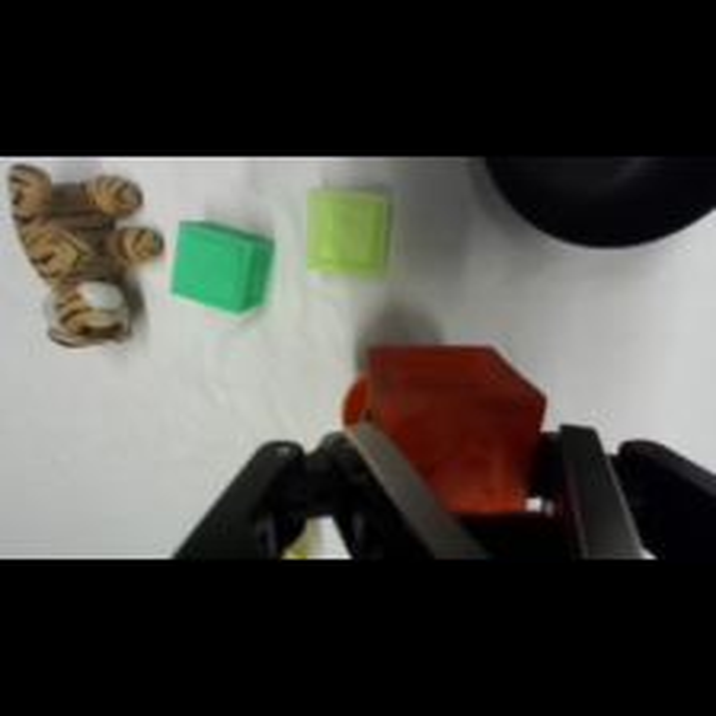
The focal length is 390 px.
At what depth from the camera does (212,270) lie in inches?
11.17

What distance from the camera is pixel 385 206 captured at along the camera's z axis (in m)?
0.261

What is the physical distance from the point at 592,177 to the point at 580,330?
116mm

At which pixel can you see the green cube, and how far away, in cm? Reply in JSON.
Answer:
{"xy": [222, 266], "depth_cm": 28.2}

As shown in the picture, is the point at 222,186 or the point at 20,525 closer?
the point at 222,186

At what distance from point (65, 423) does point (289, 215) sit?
31.0 centimetres

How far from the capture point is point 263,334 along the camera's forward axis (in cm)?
34.5

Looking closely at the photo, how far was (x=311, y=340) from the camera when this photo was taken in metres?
0.343

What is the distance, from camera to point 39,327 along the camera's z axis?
36.4 centimetres

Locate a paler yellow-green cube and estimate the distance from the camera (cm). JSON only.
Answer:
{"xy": [350, 231], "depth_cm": 27.0}

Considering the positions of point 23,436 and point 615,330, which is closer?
point 615,330

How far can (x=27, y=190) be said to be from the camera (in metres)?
0.254

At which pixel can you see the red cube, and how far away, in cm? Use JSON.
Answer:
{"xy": [455, 420], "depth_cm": 11.9}

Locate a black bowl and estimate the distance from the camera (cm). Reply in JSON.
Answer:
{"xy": [608, 196], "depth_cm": 28.4}

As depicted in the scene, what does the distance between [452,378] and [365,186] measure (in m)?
0.225

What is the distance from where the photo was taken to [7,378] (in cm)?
38.2

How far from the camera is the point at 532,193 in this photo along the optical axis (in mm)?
282

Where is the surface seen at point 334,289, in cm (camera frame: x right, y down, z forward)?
(-2.2, -6.3, 32.9)

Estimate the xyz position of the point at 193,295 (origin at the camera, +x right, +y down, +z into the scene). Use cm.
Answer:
(-12.5, -5.1, 29.0)

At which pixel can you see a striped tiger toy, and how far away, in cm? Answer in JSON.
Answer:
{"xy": [81, 247], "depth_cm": 26.7}

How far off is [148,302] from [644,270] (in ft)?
1.360

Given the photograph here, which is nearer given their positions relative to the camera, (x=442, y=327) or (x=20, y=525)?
(x=442, y=327)
